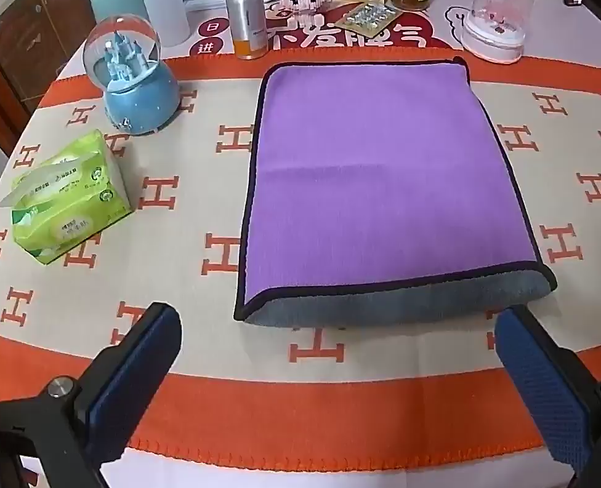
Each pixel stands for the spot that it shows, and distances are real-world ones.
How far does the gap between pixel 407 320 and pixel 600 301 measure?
0.215 metres

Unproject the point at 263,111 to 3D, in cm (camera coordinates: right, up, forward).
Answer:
(-4.7, 16.0, 43.9)

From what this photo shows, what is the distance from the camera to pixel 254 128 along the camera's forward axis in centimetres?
42.5

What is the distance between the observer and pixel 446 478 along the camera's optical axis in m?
0.252

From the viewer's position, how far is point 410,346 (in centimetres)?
30.8

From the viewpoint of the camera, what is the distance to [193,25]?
0.573 m

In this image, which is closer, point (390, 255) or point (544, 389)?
point (544, 389)

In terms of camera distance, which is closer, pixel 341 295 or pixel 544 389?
pixel 544 389

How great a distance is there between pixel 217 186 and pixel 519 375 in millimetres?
358

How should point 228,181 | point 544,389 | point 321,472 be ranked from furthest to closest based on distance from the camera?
point 228,181, point 321,472, point 544,389

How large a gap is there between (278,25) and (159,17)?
0.200 m

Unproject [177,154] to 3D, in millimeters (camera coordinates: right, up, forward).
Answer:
(-149, 103, 427)

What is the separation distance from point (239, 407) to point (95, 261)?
218 millimetres

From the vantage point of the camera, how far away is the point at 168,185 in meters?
0.406

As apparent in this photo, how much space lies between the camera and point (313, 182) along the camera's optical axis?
387mm

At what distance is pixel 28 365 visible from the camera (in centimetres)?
31.7

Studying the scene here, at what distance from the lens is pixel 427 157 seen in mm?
392

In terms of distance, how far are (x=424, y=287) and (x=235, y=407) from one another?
19.1cm

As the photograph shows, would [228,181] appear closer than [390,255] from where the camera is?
No

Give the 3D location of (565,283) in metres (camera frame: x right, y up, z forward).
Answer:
(0.265, -0.048, 0.314)

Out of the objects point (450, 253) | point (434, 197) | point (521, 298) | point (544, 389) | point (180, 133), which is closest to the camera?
point (544, 389)

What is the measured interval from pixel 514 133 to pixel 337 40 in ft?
0.974

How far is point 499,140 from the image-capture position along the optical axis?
0.402m
